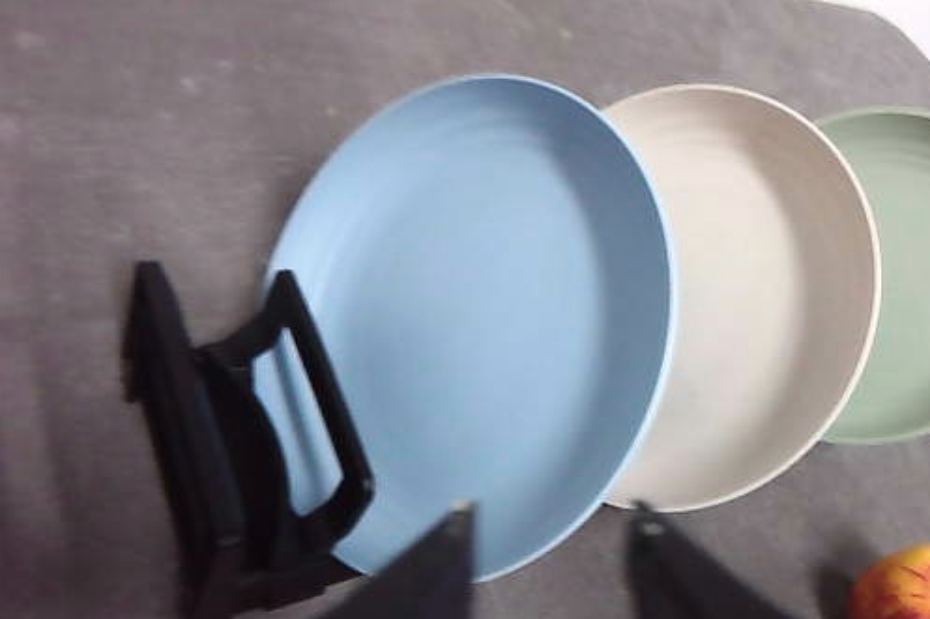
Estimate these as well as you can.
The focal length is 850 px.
The way the apple must go, vertically in the frame, to land at the blue plate seen at (478, 255) is up.
direction to move the apple to reach the cream-white plate seen at (766, 206), left or right: left
If the cream-white plate seen at (766, 206) were picked up and set down at the blue plate seen at (478, 255), it would have traveled across the image to the left.
